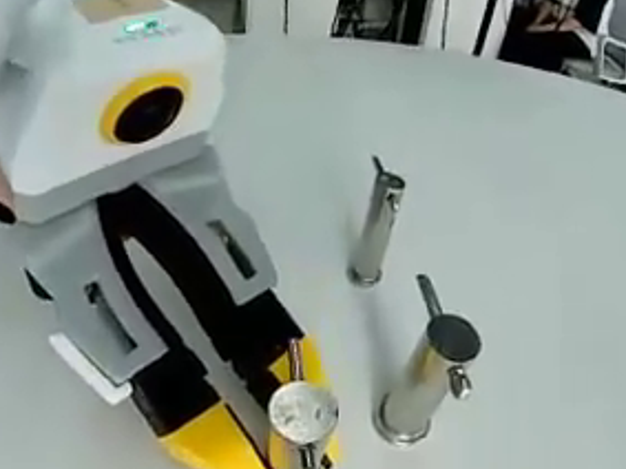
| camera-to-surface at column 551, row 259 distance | 28 centimetres |
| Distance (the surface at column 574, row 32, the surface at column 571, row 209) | 217 centimetres |
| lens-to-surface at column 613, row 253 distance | 30 centimetres |
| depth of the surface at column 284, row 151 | 33 centimetres |
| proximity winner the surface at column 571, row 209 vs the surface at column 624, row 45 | the surface at column 571, row 209 |
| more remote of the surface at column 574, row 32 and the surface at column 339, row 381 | the surface at column 574, row 32 |
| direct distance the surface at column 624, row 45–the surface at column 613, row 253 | 236 centimetres |
